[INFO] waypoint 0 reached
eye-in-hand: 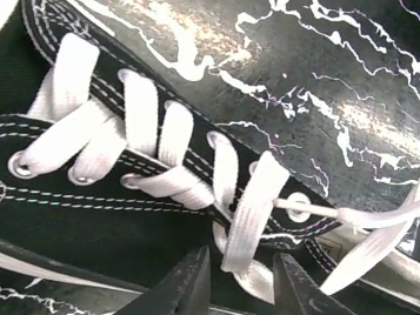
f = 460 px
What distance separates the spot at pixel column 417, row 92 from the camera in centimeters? 28.6 cm
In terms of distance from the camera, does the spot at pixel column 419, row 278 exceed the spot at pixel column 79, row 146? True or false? true
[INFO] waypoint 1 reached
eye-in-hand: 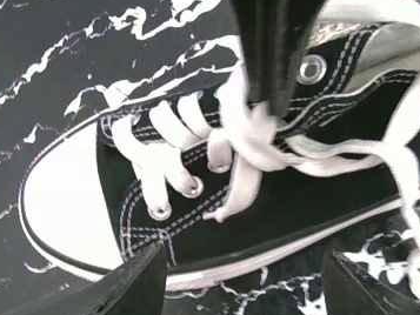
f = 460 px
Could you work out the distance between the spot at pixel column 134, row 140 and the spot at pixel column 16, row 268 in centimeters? 13.7 cm
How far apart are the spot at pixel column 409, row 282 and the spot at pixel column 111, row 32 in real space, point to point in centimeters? 20.8 cm
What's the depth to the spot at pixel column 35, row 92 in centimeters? 28.8 cm
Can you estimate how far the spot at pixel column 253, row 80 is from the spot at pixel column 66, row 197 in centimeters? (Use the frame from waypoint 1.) 11.9 cm
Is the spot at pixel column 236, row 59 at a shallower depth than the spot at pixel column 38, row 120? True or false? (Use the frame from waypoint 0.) false
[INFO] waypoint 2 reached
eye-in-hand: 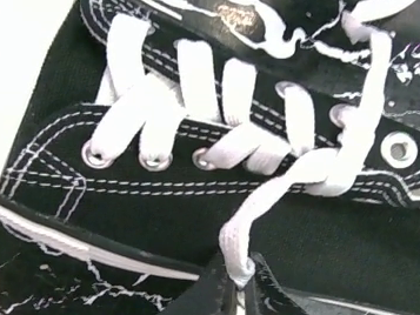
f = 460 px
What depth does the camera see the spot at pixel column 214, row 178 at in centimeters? 14.6 cm
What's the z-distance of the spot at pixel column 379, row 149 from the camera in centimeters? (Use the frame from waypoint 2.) 12.1 cm
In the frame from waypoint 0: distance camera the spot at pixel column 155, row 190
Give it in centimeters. 14.6 cm
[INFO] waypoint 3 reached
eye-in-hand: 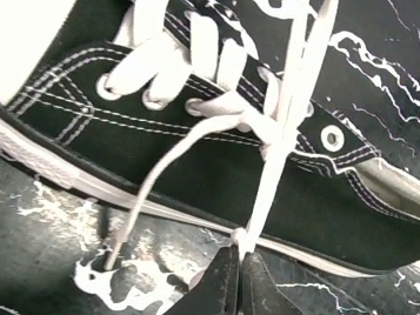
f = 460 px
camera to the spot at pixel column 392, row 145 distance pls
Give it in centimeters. 28.4 cm
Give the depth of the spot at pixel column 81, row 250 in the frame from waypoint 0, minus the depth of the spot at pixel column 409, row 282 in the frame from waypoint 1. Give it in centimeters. -2.8 cm
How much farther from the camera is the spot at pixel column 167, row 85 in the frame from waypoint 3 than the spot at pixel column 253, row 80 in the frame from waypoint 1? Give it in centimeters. 4.0 cm
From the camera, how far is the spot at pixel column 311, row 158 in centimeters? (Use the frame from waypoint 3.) 17.0 cm
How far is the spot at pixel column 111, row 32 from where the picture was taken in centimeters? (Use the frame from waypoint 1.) 27.4 cm
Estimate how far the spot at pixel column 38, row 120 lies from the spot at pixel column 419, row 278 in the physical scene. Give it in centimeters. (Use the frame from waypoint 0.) 16.0 cm
